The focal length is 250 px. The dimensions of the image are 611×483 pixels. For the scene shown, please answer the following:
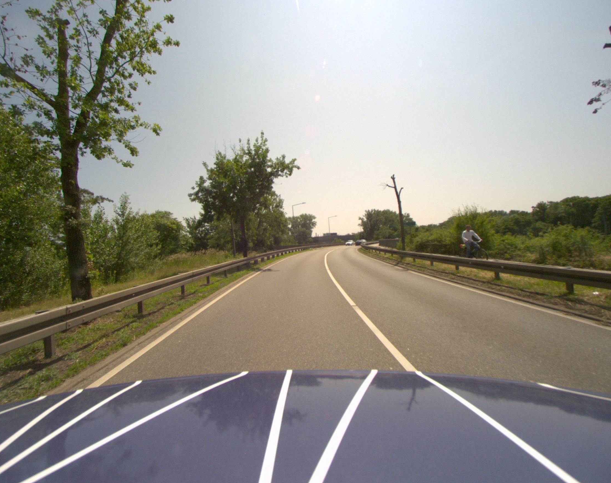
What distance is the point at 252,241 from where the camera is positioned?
1168 inches

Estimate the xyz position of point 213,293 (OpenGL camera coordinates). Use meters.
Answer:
(-3.03, -1.69, -8.00)

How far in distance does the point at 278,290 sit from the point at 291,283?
4.33 ft

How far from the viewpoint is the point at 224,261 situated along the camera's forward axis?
2057cm

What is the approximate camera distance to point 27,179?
323 inches

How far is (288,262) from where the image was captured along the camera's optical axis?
19.9 meters

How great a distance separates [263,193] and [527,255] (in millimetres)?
14465

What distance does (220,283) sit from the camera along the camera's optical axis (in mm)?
9723

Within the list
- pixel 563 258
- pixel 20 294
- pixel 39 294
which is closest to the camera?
pixel 20 294

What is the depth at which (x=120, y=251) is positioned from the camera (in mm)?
13001

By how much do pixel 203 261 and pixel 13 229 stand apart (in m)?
13.1

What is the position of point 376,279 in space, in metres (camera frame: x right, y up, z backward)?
(2.93, -1.56, -10.72)

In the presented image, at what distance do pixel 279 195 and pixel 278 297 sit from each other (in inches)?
1136

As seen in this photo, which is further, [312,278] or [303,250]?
[303,250]

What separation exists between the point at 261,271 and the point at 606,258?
13.9 meters

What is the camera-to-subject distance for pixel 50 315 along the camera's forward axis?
6.46m

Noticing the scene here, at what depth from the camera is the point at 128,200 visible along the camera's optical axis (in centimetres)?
1340

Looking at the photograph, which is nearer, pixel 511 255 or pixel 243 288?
pixel 243 288

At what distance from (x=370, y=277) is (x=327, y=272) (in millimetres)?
2389

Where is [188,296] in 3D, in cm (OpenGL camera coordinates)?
(-369, -170, -762)

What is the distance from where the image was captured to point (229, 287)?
30.7 feet

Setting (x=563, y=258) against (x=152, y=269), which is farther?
(x=152, y=269)

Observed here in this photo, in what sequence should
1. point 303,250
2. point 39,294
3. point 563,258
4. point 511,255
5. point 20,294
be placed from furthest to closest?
point 303,250
point 511,255
point 563,258
point 39,294
point 20,294
